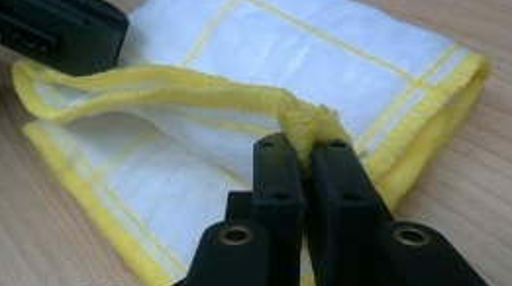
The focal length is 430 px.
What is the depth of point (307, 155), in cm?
9.6
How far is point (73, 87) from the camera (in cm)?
15.9
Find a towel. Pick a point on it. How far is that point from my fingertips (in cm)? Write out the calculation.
Where the fingertips would meet: pixel (290, 175), depth ≈ 11.2 cm
Towel: pixel (261, 57), depth ≈ 15.9 cm
Forward = object depth − fingertip depth = 15.9 − 11.2 = 4.7 cm
Right of the fingertips ≈ -0.7 cm
Down from the fingertips ≈ -4.1 cm
Straight-line distance = √(forward² + right² + down²) = √(4.7² + (-0.7)² + (-4.1)²) = 6.3 cm
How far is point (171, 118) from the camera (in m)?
0.127
